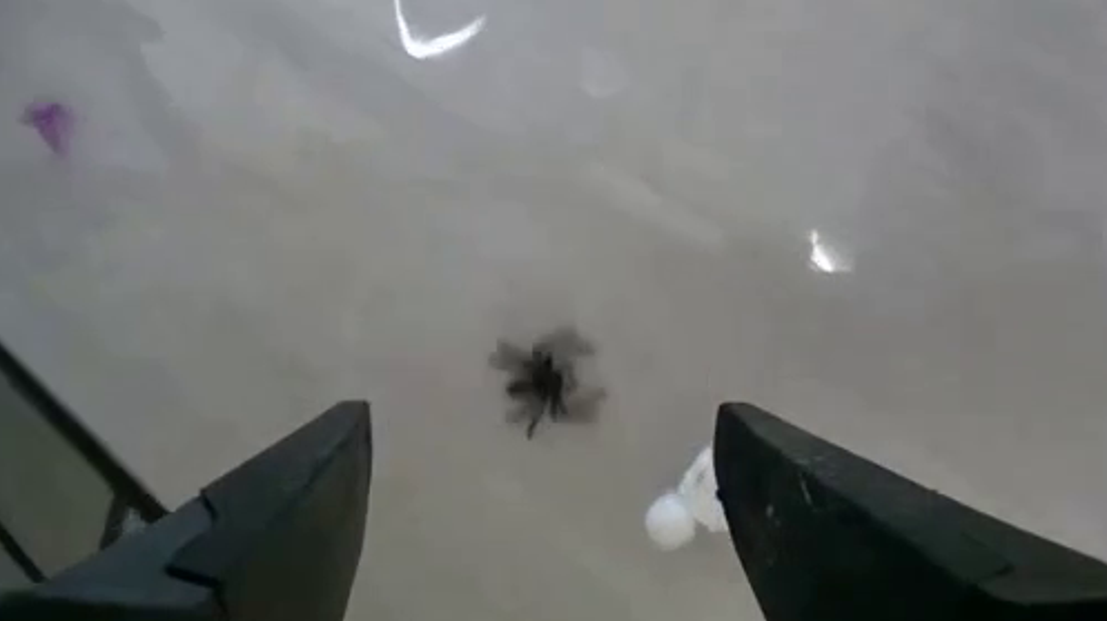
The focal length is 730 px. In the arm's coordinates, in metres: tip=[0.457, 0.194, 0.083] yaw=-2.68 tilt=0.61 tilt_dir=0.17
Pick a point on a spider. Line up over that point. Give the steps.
Spider: pixel (546, 379)
Spot straight below the gripper: (721, 351)
Offset right in the image ~ -0.046 m
Offset up in the image ~ -0.013 m
Image right, in the arm's axes = (cos(yaw), sin(yaw)) = (cos(-2.68), sin(-2.68)) = (-0.895, -0.445)
Image up, in the arm's axes = (-sin(yaw), cos(yaw)) = (0.445, -0.895)
Move = offset right * image right + offset up * image up = -0.046 * (-0.895, -0.445) + (-0.013) * (0.445, -0.895) = (0.035, 0.032) m
Goal = tip + move = (0.457, 0.194) + (0.035, 0.032) = (0.492, 0.226) m
Length of the move = sqrt(0.035**2 + 0.032**2) = 0.047 m
Lined up before moving (within 0.02 m)? 0.047 >= 0.02, so no
